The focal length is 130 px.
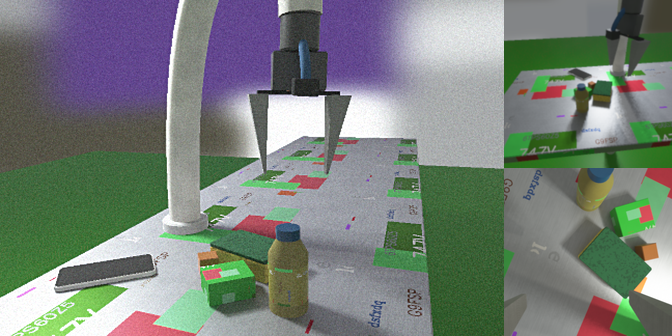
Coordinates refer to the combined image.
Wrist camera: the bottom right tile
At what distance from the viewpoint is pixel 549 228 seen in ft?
0.810

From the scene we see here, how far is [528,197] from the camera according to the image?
0.786 feet

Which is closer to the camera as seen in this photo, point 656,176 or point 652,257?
point 652,257

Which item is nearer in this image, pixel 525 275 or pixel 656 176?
pixel 525 275

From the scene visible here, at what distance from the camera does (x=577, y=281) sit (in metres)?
0.258

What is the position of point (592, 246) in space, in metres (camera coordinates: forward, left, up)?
(0.223, -0.008, 0.010)

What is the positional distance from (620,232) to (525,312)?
0.235m

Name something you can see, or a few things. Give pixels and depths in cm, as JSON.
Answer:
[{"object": "bottle", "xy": [593, 187], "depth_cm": 16.9}, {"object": "sponge", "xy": [614, 262], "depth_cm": 22.9}, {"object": "cube", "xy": [647, 251], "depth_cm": 24.4}, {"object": "box", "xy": [632, 218], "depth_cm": 23.5}]

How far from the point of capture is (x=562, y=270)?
0.253 m

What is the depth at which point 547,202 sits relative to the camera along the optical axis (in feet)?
0.803

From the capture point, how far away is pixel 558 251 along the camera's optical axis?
251 mm

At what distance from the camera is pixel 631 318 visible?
275 millimetres

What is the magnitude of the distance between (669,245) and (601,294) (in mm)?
171

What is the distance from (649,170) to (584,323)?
330 millimetres

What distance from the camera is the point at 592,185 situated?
6.58 inches

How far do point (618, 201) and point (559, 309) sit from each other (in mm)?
242

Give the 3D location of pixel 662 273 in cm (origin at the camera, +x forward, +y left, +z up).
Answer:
(28.0, -15.3, -4.5)
